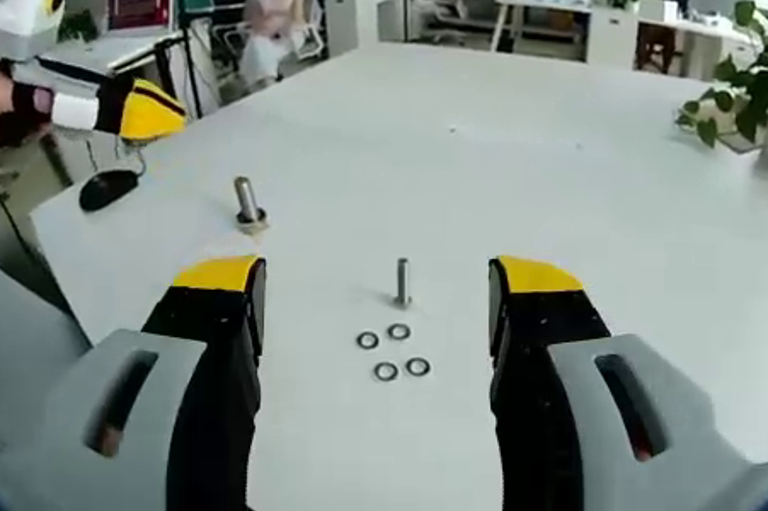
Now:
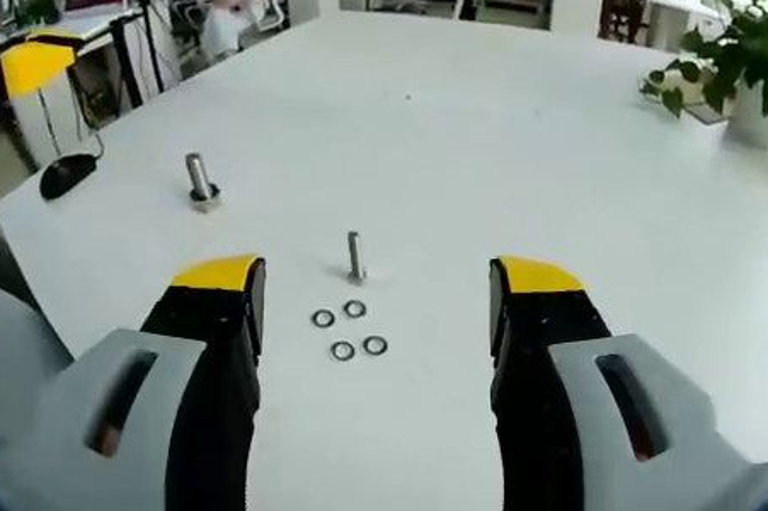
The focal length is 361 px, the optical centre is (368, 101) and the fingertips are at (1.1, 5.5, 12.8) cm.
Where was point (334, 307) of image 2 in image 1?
[379, 330]
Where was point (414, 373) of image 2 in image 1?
[454, 395]
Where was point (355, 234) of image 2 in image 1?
[404, 260]
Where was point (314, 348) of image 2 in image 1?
[357, 368]
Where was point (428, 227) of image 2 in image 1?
[471, 255]
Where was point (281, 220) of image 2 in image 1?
[328, 244]
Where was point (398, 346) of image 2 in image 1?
[440, 368]
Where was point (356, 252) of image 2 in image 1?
[404, 278]
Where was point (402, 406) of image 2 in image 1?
[441, 424]
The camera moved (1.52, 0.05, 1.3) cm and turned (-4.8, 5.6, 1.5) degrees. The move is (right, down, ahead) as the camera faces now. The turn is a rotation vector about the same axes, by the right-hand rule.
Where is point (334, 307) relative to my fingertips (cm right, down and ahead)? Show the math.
Same point in image 1: (379, 330)
Lens distortion: too large to triangulate
Depth by eye ~ 26.2 cm
Right of the camera ~ -2.8 cm
Down from the camera ~ 17.0 cm
From the fingertips = (right, down, depth) - fingertips = (-2.8, 17.0, 26.2) - (1.1, 5.5, 12.8) = (-3.9, 11.5, 13.4) cm
Would the fingertips close on that exact spot? no
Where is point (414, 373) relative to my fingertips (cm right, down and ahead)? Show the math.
Same point in image 1: (454, 395)
Lens distortion: too large to triangulate
Depth by eye ~ 20.4 cm
Right of the camera ~ 3.3 cm
Down from the camera ~ 19.7 cm
From the fingertips = (right, down, depth) - fingertips = (3.3, 19.7, 20.4) - (1.1, 5.5, 12.8) = (2.2, 14.2, 7.6) cm
Would the fingertips close on that exact spot? no
